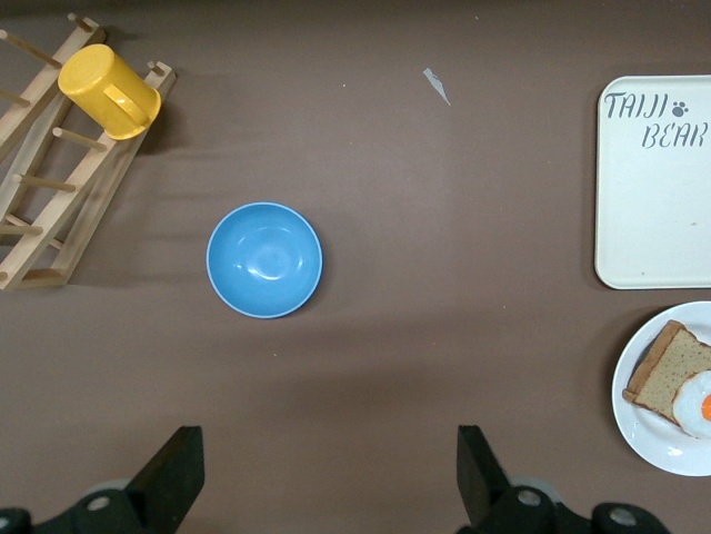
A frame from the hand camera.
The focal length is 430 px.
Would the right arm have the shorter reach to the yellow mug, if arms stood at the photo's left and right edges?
no

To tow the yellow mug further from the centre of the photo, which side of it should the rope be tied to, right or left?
left

